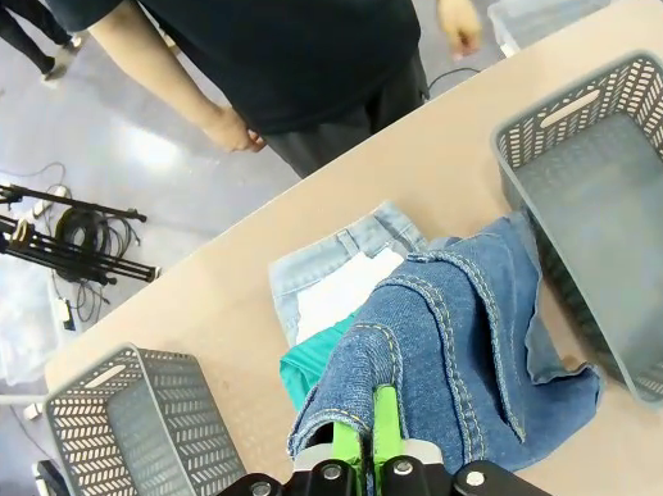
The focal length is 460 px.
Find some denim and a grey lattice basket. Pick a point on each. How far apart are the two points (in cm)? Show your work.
Denim: at (386, 228), depth ~ 53.0 cm
Grey lattice basket: at (146, 453), depth ~ 60.9 cm
Gap in the image plane ~ 47.2 cm
Depth gap = 60.9 - 53.0 = 7.9 cm
Total distance = sqrt(gap in the image plane**2 + depth gap**2) = sqrt(47.2**2 + 7.9**2) = 47.9 cm
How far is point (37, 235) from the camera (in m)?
1.16
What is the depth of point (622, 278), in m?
0.47
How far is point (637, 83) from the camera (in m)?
0.42
